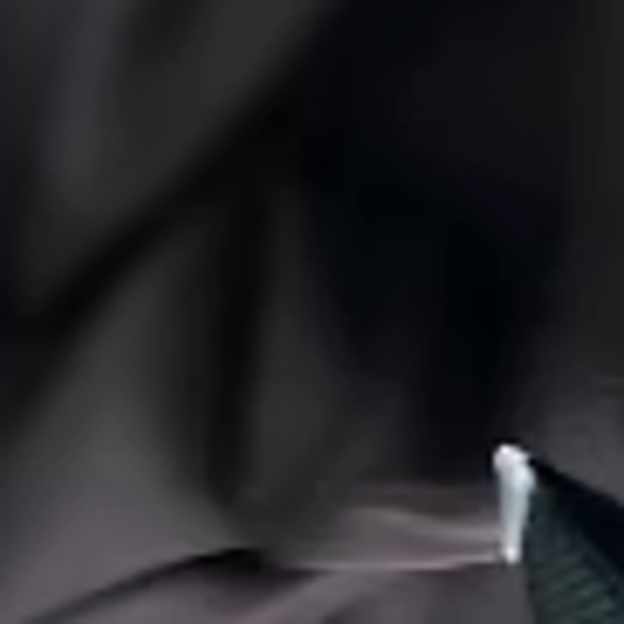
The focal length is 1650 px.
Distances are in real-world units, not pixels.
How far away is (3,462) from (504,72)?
12.4cm

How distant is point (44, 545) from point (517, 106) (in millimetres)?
126

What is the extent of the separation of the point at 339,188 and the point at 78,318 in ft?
0.194

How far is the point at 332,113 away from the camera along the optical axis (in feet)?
1.100

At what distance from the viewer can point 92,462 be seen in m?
0.321

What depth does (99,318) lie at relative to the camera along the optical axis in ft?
1.067

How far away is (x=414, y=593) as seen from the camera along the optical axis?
1.177 feet

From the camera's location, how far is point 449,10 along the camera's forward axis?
33.1 centimetres

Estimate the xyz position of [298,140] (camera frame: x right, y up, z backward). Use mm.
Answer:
(-3, 35, -336)

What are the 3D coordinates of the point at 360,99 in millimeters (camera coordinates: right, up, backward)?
(10, 43, -334)

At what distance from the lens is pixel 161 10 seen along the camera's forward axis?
0.331 metres

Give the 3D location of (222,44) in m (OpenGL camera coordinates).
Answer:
(-0.018, 0.054, -0.333)

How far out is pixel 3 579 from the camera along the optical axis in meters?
0.313

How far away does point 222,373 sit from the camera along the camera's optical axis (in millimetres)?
333

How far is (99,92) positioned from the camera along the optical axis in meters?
0.328

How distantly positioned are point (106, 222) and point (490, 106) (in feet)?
0.259

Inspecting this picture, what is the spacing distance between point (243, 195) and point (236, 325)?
2.7cm
